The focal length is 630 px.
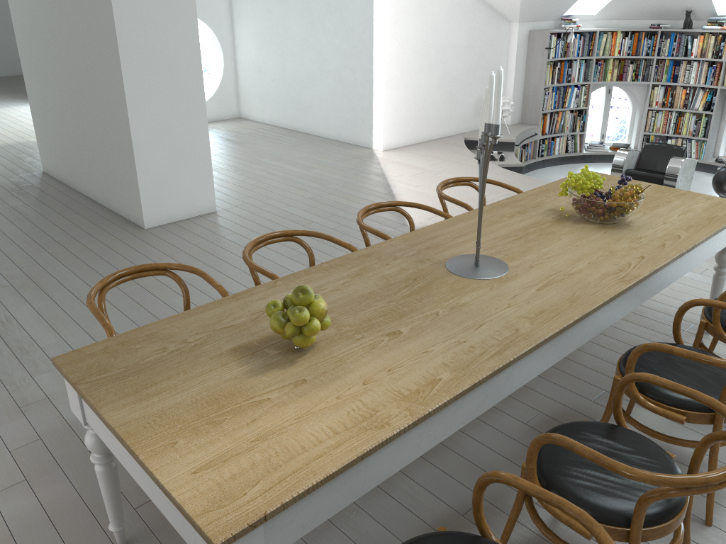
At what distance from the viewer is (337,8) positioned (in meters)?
7.99

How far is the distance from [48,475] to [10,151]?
266 inches

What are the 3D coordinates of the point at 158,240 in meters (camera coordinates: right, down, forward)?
(-1.68, -0.10, 5.18)

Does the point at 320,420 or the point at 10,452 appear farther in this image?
the point at 10,452

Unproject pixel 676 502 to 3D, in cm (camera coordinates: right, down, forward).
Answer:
(92, 74, 185)

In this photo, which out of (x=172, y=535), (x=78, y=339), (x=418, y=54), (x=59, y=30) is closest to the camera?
(x=172, y=535)

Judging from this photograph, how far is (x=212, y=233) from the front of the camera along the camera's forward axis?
5.33 metres

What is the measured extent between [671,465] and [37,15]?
6.43 m

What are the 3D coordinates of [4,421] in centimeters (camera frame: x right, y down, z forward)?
(-170, 80, 299)

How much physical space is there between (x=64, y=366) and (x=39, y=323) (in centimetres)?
219

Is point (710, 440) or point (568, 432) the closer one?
point (710, 440)

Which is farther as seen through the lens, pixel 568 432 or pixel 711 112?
pixel 711 112

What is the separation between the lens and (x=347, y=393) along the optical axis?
1.82 metres

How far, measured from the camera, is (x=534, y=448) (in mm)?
1875

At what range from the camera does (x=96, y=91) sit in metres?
5.43

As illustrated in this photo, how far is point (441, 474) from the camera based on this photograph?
264 centimetres

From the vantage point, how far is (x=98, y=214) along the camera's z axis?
5789 mm

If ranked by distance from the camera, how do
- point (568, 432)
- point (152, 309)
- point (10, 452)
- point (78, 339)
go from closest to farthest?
1. point (568, 432)
2. point (10, 452)
3. point (78, 339)
4. point (152, 309)

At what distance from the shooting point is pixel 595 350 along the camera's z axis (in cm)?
355

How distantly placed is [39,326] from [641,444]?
340 centimetres

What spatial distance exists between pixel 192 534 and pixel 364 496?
1140 millimetres

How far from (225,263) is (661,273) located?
3.06m

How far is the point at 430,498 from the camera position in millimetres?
2518
